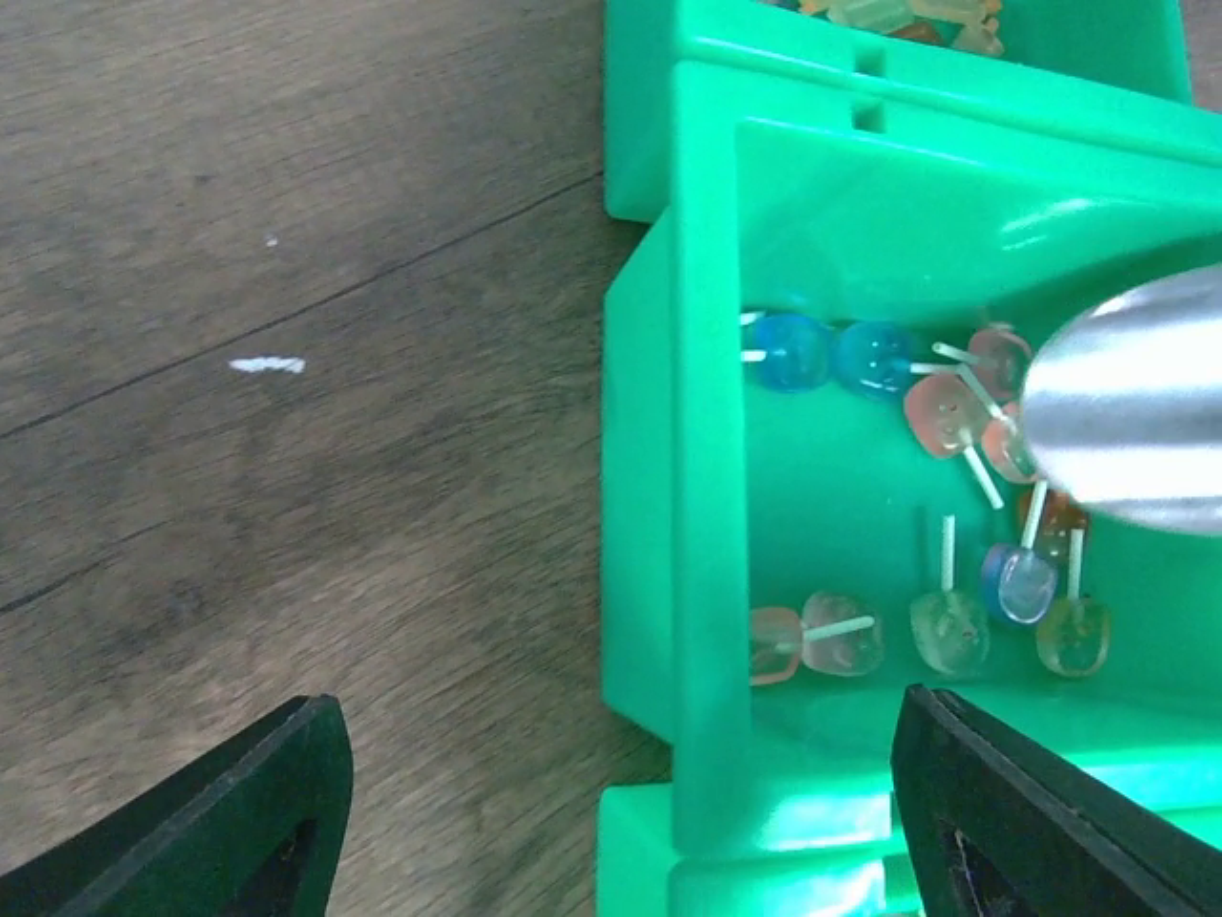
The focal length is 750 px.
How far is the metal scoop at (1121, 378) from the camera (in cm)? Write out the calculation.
Actual size ≈ 5.1 cm
Edge pixels: (1121, 295), (1121, 516)
Size in the image = 516 − 295 = 221 px
Distance = focal length × actual size ÷ size in the image = 750 × 5.1 ÷ 221 = 17.3 cm
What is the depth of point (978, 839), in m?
0.077
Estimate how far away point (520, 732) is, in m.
0.173
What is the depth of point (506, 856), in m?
0.168
